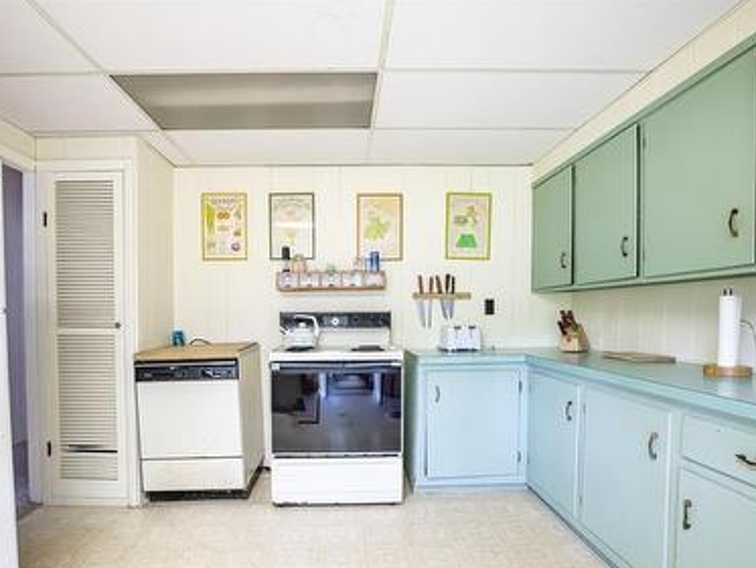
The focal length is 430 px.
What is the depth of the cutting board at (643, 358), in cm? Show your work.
Opposite edges: (601, 356), (676, 358)
True size parallel to the image plane: about 38.4 cm
Size in pixels = sqrt((676 - 601)^2 + (358 - 356)^2) = 75 px
Distance from the camera = focal length * true size / size in pixels = 430 * 38.4 / 75 = 220.2 cm
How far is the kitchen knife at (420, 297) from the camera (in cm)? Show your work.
Opposite edges: (418, 274), (424, 327)
True size parallel to the image plane: about 39.9 cm
Size in pixels = sqrt((424 - 418)^2 + (327 - 274)^2) = 53 px
Distance from the camera = focal length * true size / size in pixels = 430 * 39.9 / 53 = 323.7 cm
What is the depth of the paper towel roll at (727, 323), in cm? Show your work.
Opposite edges: (731, 289), (728, 367)
True size parallel to the image plane: about 30.8 cm
Size in pixels = sqrt((731 - 728)^2 + (367 - 289)^2) = 78 px
Distance from the camera = focal length * true size / size in pixels = 430 * 30.8 / 78 = 169.8 cm
